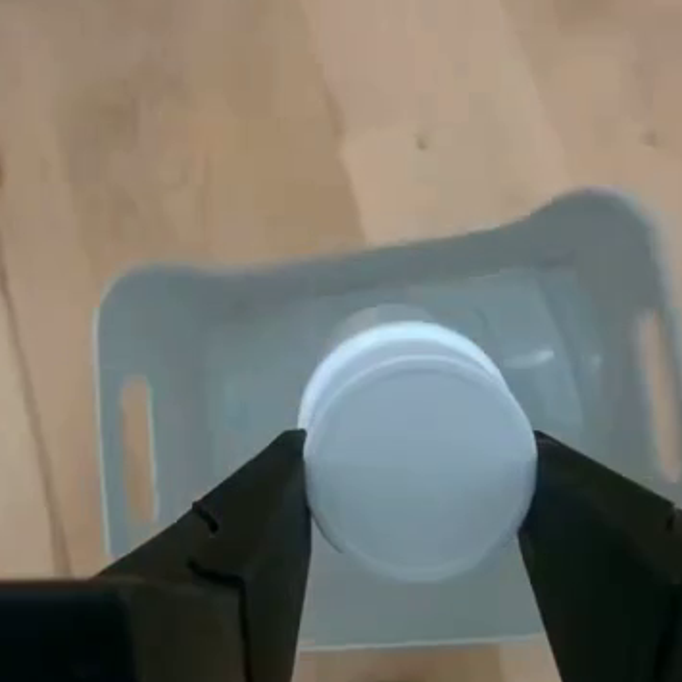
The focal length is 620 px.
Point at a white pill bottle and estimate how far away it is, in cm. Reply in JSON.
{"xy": [417, 448], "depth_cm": 8.8}
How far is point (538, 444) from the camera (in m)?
0.097
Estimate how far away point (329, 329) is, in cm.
28.9
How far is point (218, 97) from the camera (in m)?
0.315
